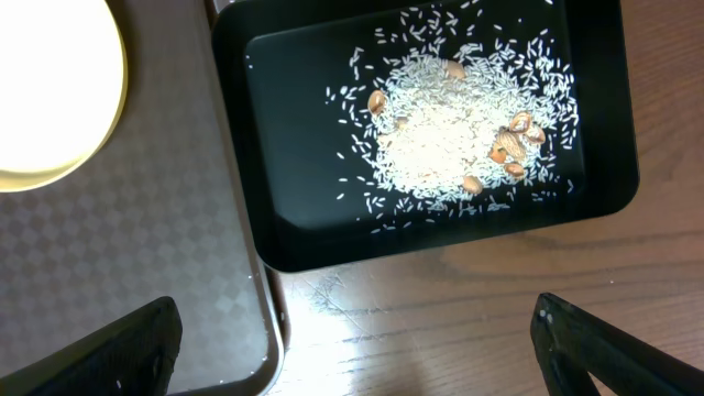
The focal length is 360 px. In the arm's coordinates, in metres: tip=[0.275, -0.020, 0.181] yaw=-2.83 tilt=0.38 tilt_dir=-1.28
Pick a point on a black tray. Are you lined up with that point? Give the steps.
Black tray: pixel (311, 235)
Spot straight below the gripper: (347, 227)
Offset right in the image ≈ -0.028 m
Offset up in the image ≈ -0.007 m
Image right, in the arm's axes = (cos(yaw), sin(yaw)) = (cos(-2.83), sin(-2.83)) = (-0.952, -0.307)
Image up, in the arm's axes = (-sin(yaw), cos(yaw)) = (0.307, -0.952)
Move = offset right × image right + offset up × image up = -0.028 × (-0.952, -0.307) + (-0.007) × (0.307, -0.952) = (0.025, 0.015) m
New position = tip + move = (0.275, -0.020) + (0.025, 0.015) = (0.300, -0.005) m
Length of the move = √(0.025² + 0.015²) = 0.029 m
Lined up (within 0.02 m)? 0.029 ≥ 0.02, so no
